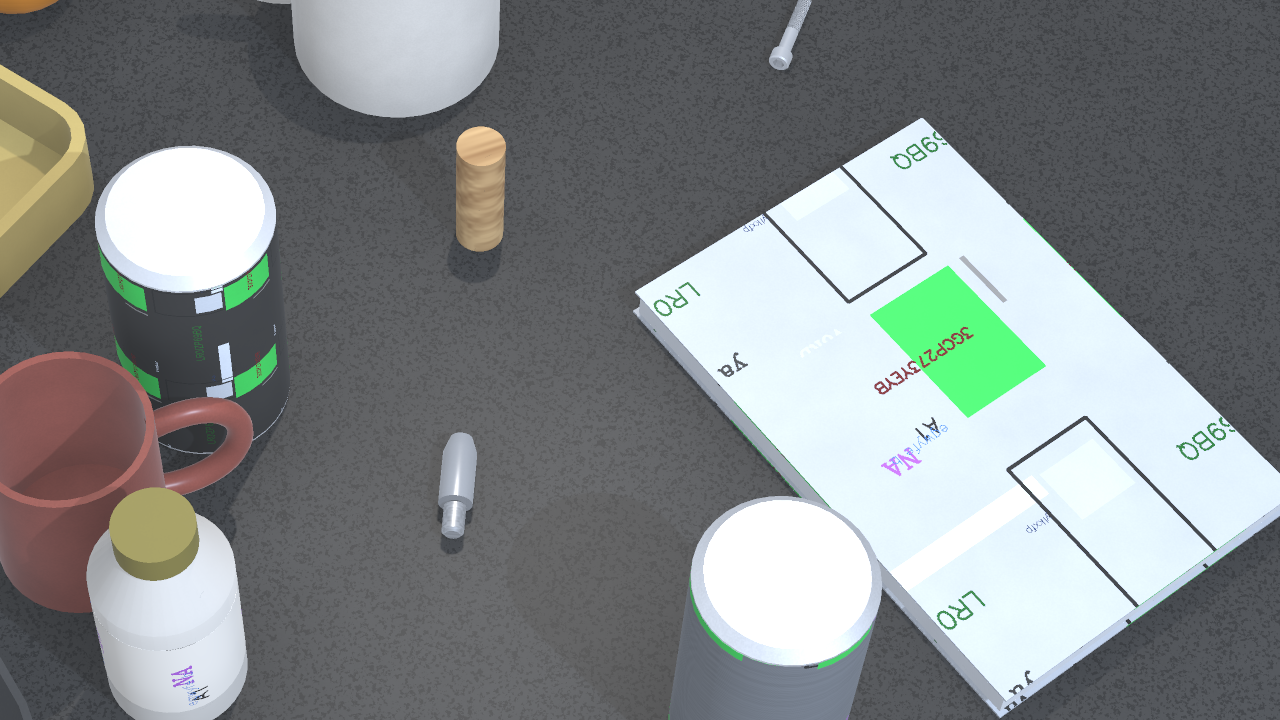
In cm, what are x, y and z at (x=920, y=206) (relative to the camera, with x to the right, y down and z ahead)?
(11.8, -6.5, 118.4)

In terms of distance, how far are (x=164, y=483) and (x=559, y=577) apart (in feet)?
0.513

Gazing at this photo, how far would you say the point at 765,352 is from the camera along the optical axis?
44.86 inches

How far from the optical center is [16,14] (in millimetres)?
1231

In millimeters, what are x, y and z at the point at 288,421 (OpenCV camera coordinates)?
(-141, 25, 1126)

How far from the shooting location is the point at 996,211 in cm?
118.5

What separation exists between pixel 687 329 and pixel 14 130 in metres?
0.301

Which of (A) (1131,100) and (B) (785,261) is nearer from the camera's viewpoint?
(B) (785,261)

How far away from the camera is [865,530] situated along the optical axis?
109.7 cm

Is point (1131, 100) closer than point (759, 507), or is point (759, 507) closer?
point (759, 507)

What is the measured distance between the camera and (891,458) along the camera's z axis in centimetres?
111.5

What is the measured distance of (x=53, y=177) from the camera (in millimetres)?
1142

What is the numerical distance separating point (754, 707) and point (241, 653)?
7.84 inches

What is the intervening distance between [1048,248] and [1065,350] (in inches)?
2.01

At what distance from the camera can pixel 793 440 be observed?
1.117 metres

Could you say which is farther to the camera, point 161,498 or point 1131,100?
point 1131,100

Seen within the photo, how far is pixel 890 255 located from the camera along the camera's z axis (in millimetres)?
1169
